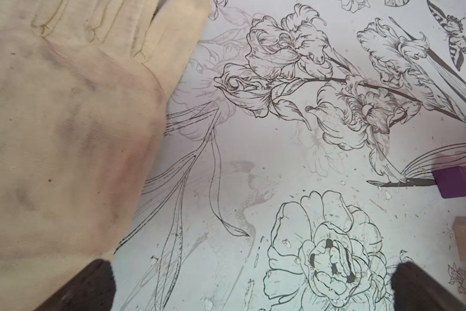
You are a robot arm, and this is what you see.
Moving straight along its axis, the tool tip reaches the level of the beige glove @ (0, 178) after 71 mm.
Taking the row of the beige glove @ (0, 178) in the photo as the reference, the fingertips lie below it.
